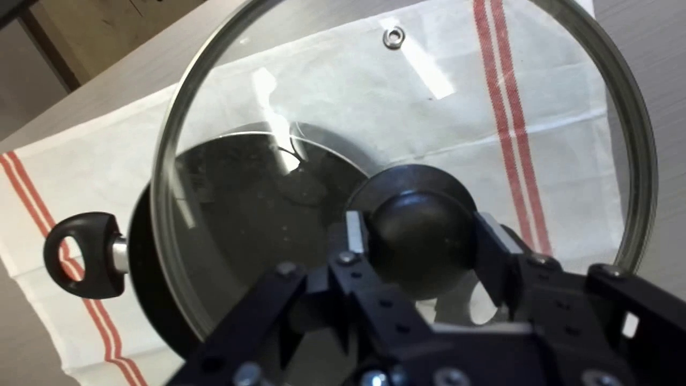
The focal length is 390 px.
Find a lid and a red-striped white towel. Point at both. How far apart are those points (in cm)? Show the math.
Lid: pixel (336, 90), depth ≈ 37.5 cm
Red-striped white towel: pixel (484, 108), depth ≈ 36.4 cm
Gap across the image ≈ 13.8 cm
Depth gap = 37.5 − 36.4 = 1.1 cm
Straight-line distance = √(gap across the image² + depth gap²) = √(13.8² + 1.1²) = 13.8 cm
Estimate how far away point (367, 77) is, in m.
0.37
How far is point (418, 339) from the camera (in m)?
0.08
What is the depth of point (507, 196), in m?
0.39
